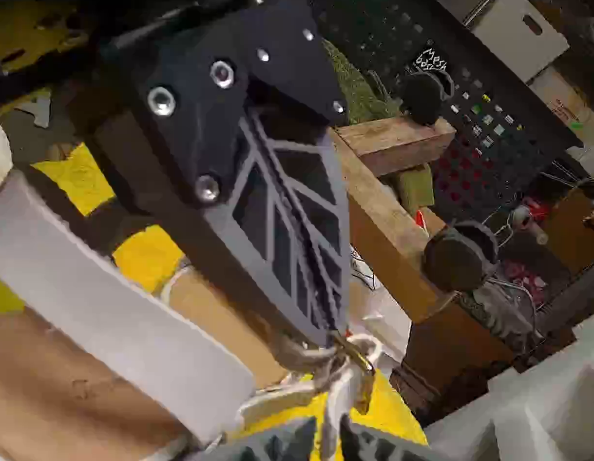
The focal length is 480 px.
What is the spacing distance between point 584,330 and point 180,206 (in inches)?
47.43

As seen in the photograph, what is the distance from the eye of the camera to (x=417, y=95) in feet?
1.55

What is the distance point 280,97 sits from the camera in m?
0.12

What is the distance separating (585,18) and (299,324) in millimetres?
2273

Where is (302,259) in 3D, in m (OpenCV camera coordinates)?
(0.001, 0.007, 0.128)

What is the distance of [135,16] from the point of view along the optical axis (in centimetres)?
9.6

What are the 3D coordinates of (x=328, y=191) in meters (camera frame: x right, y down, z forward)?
(0.009, -0.012, 0.138)

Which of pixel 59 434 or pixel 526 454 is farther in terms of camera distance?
pixel 526 454

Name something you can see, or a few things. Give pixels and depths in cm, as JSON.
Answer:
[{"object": "shoe", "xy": [61, 417], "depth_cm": 10.3}]

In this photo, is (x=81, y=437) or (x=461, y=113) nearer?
(x=81, y=437)

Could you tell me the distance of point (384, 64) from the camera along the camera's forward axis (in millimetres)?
720

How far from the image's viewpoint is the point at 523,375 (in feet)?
3.54

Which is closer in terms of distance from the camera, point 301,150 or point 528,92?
point 301,150

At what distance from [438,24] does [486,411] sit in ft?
2.87

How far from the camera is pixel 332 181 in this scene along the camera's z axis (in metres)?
0.14

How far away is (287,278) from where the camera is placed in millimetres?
121

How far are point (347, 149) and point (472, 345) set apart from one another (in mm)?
1562

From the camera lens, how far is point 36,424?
0.326ft
